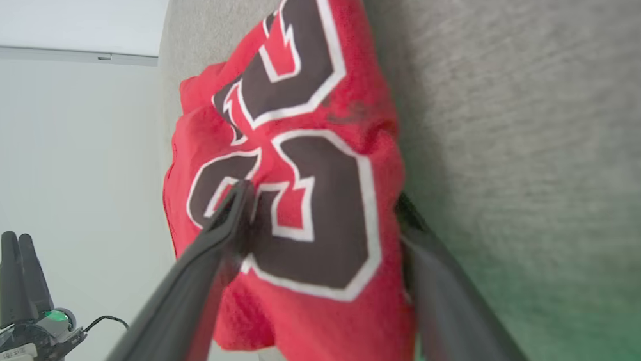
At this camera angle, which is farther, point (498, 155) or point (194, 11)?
point (194, 11)

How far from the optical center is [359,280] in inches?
2.94

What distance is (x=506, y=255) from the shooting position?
0.07m

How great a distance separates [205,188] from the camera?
0.392 ft

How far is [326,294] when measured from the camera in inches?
3.16

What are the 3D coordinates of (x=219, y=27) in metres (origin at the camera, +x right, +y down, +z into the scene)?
(-0.067, -0.101, 0.199)

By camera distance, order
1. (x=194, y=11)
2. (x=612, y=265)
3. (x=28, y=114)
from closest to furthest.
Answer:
(x=612, y=265), (x=194, y=11), (x=28, y=114)

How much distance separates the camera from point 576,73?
5.8cm

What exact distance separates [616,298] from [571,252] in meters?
0.01

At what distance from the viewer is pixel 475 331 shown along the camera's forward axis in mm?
61

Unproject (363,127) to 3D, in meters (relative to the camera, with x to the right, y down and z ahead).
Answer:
(0.010, -0.013, 0.077)

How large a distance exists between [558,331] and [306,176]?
67 mm

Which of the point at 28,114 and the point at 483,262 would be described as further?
the point at 28,114

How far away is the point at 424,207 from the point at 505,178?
24mm

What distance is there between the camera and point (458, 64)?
0.07 m

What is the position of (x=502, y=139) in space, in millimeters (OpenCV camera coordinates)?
(41, -9, 70)

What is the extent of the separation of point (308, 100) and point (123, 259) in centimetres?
91.5

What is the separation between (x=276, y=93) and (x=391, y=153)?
0.134 feet

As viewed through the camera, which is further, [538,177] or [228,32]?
[228,32]

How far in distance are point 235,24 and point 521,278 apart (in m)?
0.18

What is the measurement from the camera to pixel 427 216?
9.1 centimetres

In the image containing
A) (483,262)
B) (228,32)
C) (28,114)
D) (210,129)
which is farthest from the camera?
(28,114)

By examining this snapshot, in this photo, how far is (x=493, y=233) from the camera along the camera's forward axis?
7.6 cm
